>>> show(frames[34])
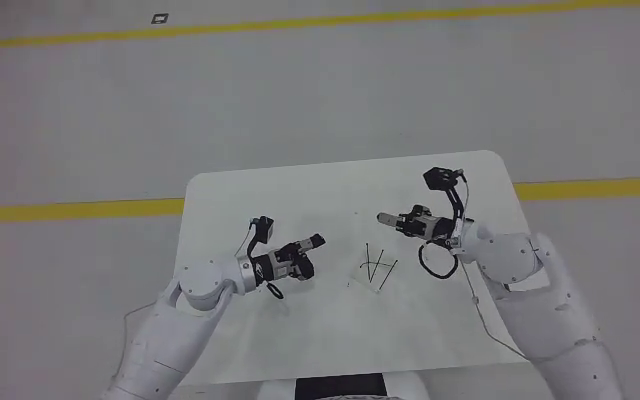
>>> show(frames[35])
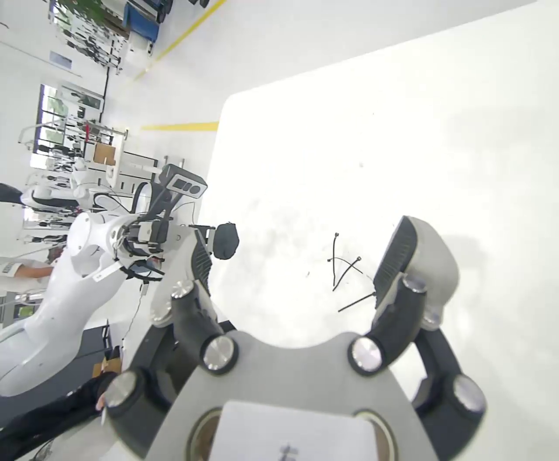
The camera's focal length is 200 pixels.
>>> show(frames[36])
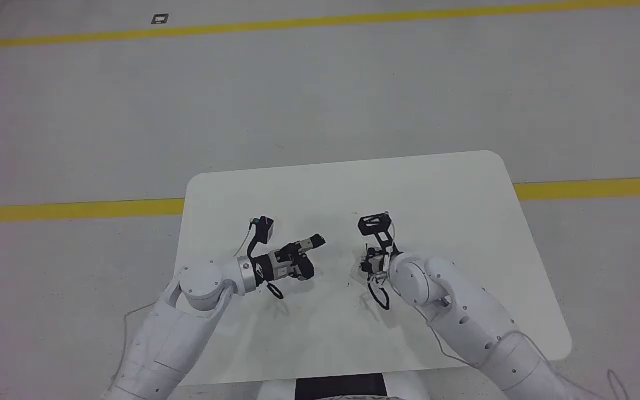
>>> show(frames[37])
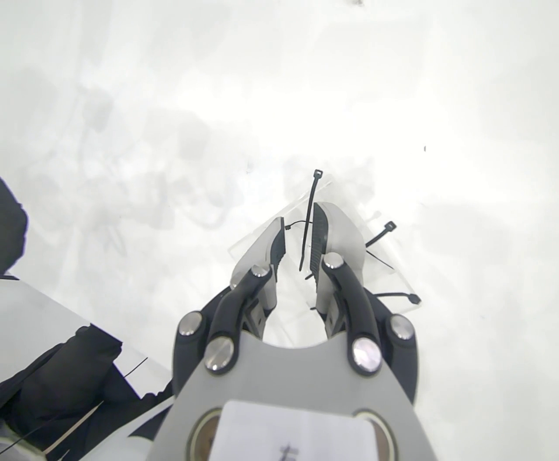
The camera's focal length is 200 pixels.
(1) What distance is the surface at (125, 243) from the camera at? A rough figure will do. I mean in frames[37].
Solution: The camera is 236 millimetres from the surface at (125, 243).
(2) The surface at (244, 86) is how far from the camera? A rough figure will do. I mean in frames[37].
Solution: Depth: 161 millimetres.
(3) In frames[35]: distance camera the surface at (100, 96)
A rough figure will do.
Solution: I'd say 4875 millimetres.
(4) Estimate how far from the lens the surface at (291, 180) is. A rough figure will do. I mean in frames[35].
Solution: Roughly 406 millimetres.
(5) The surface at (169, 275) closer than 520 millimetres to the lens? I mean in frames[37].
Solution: Yep.
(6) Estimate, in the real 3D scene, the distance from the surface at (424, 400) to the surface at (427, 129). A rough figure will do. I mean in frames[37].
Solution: Around 219 millimetres.
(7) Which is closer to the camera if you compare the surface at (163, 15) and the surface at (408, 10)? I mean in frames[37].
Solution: The closer one is the surface at (408, 10).
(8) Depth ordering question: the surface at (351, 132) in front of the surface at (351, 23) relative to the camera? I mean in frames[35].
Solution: Yep.
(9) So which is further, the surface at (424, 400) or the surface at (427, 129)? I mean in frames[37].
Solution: It would be the surface at (424, 400).
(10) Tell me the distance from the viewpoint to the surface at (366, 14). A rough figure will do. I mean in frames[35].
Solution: I'd say 1120 millimetres.
